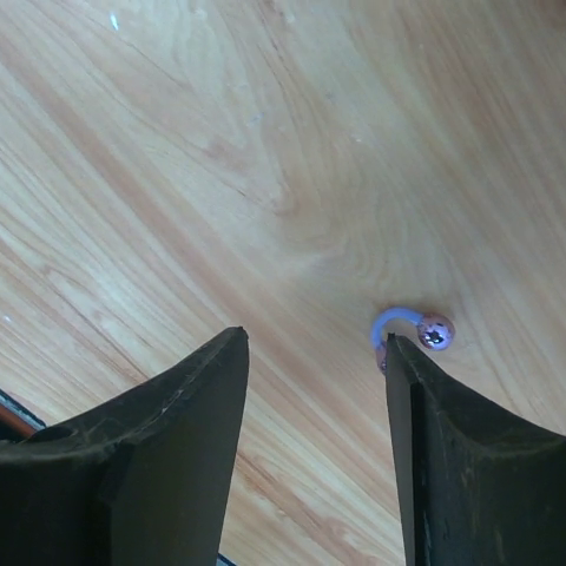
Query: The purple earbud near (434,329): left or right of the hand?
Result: Going by the photo, right.
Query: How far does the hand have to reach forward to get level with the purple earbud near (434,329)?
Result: 2.1 centimetres.
